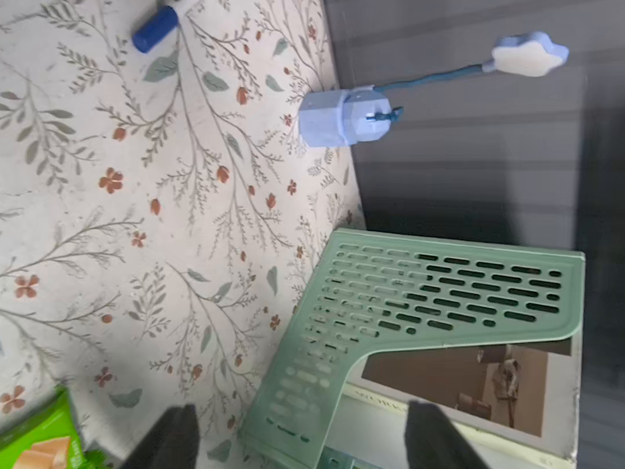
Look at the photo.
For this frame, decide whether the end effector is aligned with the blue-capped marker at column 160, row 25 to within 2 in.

no

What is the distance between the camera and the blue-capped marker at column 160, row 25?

11.0 in

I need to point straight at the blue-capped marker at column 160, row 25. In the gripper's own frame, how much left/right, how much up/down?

3.9 in to the left, 2.7 in up

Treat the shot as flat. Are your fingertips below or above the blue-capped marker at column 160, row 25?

below

